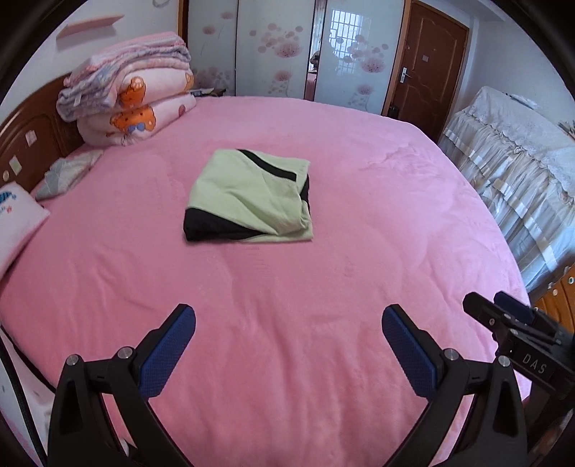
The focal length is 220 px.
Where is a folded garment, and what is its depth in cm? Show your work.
Location: (248, 196)
Opposite edges: (189, 195), (308, 195)
Size in the image = 308 - 189 = 119 px
Physical size: about 26.4 cm
Distance = focal length * physical size / size in the image = 220 * 26.4 / 119 = 48.8 cm
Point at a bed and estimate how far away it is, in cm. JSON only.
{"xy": [323, 287], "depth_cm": 38.5}
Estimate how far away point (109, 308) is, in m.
0.298
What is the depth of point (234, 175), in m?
0.517
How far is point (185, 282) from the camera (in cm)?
36.6
